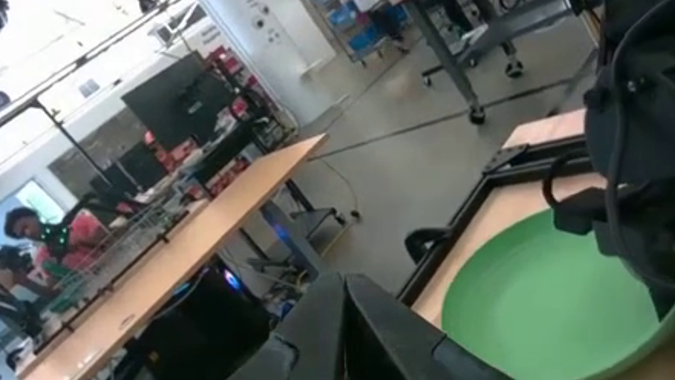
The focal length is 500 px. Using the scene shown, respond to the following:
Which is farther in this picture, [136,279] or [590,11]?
[136,279]

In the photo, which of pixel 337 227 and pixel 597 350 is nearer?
pixel 597 350

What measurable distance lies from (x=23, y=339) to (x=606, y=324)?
113.79 inches

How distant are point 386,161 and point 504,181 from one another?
305.8 cm

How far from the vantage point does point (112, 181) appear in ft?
10.48

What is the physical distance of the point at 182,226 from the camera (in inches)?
99.19

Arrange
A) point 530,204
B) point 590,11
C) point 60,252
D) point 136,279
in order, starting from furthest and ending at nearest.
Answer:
point 60,252, point 136,279, point 590,11, point 530,204

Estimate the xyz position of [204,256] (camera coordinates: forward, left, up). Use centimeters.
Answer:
(186.2, 51.3, -25.6)

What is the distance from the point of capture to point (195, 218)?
247.6cm

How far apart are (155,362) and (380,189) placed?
187.8 cm

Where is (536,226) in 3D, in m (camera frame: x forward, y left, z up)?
(0.598, -0.231, -0.043)

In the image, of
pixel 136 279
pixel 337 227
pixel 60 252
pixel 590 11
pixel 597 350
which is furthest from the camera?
pixel 337 227

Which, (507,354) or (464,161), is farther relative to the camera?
(464,161)

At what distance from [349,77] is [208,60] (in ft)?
8.64

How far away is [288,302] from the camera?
2772mm

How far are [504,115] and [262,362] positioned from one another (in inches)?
132.26

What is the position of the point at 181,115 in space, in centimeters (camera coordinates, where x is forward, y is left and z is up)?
(297.0, 95.6, 45.1)

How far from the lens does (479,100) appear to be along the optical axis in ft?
11.98

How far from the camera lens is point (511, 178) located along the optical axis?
76.8 centimetres

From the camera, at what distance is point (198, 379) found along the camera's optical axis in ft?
7.58

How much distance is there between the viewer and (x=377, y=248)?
2.82m

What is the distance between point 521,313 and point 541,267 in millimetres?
65

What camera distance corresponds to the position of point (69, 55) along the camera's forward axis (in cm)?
408.1
